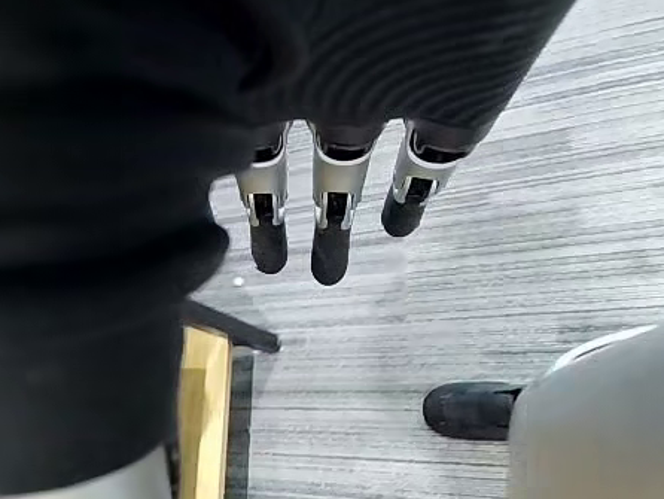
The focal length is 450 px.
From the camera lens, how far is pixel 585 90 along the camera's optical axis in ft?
1.96

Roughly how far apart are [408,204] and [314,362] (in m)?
0.47

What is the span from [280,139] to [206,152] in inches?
2.15

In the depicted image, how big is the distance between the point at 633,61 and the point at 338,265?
585 mm

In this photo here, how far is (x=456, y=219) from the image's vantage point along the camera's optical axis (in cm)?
59.6

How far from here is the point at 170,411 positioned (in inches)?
2.41

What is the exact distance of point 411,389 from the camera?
0.55 meters

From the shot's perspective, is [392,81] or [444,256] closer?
[392,81]

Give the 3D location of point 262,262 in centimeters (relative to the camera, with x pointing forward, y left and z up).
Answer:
(17.6, 2.8, -0.5)

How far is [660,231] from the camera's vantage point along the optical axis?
0.52 metres

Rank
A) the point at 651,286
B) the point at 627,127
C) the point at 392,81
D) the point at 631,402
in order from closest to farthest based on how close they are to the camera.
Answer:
the point at 392,81
the point at 631,402
the point at 651,286
the point at 627,127

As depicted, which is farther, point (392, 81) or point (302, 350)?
point (302, 350)

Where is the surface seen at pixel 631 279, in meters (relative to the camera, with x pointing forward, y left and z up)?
(0.515, -0.326, -0.034)

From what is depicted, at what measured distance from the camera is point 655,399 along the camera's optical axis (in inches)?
4.92

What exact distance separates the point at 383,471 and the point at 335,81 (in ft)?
1.79

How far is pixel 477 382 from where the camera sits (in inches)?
20.81

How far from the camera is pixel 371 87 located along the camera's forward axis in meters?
0.07

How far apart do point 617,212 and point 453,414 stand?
297 millimetres

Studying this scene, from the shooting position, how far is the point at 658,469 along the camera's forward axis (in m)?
0.12

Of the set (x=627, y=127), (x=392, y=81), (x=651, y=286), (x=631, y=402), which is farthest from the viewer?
(x=627, y=127)

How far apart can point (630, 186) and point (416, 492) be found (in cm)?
42.8

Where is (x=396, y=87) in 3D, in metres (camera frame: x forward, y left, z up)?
(0.073, -0.010, 0.025)

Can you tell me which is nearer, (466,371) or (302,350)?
(466,371)
